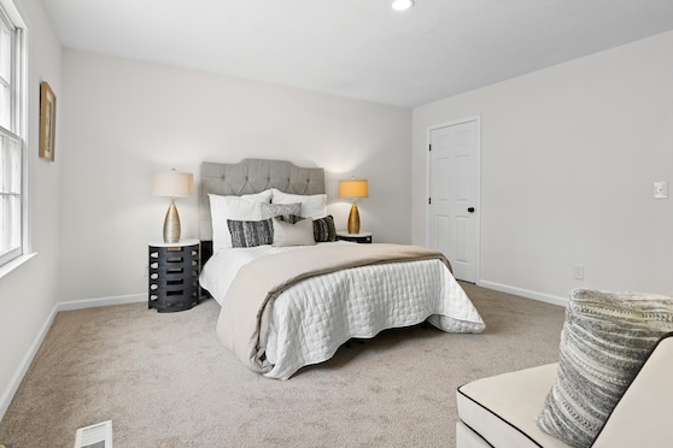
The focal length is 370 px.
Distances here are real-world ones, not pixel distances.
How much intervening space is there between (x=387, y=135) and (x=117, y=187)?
11.3 feet

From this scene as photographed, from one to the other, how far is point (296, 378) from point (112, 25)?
9.79 feet

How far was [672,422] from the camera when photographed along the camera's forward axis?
2.19ft

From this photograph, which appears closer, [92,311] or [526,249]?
[92,311]

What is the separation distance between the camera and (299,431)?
1.66 meters

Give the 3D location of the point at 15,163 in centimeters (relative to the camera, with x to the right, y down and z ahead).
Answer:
(-190, -36, 210)

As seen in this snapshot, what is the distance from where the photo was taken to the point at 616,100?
333 centimetres

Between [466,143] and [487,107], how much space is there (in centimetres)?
49

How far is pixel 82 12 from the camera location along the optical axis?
2607 millimetres

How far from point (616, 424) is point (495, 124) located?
13.4 ft

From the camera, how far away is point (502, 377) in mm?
1278

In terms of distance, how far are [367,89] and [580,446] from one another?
4.20 meters

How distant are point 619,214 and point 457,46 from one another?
6.77ft

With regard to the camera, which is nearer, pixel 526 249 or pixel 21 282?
pixel 21 282

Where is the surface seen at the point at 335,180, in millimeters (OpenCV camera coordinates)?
(-14, -578, 4812)

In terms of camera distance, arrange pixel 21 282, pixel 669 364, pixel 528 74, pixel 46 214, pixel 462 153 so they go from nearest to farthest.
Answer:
pixel 669 364 → pixel 21 282 → pixel 46 214 → pixel 528 74 → pixel 462 153

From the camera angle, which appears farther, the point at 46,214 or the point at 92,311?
the point at 92,311

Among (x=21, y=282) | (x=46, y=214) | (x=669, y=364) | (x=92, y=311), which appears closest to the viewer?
(x=669, y=364)

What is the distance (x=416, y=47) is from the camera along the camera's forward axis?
3.26 meters

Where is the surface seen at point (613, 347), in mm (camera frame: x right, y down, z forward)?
(550, 246, 767)

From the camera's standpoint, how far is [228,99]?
157 inches

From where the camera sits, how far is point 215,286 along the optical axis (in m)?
3.25

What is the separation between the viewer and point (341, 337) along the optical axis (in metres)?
2.37
